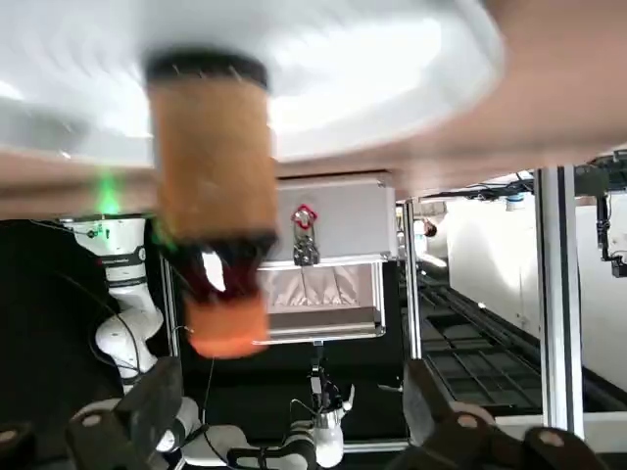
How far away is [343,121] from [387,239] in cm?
32.2

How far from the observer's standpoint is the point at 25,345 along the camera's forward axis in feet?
3.172

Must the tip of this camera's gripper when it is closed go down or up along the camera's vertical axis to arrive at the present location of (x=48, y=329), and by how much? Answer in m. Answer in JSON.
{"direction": "down", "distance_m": 0.189}

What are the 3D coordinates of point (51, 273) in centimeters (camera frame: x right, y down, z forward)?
(-72.3, 9.1, 103.2)

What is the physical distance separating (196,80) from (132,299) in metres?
1.167

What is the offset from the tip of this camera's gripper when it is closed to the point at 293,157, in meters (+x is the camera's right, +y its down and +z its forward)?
(-0.005, -0.100, 0.070)

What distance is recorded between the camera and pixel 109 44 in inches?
4.28

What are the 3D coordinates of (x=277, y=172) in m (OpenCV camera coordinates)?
(-0.045, -0.082, 0.459)

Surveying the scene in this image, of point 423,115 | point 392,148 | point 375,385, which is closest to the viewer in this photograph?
point 423,115

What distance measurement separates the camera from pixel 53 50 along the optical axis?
0.359ft

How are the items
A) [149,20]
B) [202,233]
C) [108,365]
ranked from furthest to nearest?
1. [108,365]
2. [202,233]
3. [149,20]

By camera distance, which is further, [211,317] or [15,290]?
[15,290]

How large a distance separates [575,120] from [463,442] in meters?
0.291

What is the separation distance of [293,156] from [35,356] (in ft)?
3.615

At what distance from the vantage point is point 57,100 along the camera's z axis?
0.148 m

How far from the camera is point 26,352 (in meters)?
0.967

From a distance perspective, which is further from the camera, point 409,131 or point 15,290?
point 15,290

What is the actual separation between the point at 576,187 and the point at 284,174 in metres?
0.512

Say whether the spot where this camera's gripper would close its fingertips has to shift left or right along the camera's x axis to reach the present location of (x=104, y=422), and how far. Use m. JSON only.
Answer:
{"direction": "left", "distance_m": 0.045}

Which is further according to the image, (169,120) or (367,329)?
(367,329)

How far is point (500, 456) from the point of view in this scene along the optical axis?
9.1cm

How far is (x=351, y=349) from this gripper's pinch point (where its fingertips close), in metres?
1.704

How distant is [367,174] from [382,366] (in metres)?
1.472

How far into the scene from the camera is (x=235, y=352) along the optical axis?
135 mm

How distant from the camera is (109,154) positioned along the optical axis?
190 mm

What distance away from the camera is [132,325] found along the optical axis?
1.118m

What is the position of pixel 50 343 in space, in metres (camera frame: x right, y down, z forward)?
(-0.713, 0.277, 1.015)
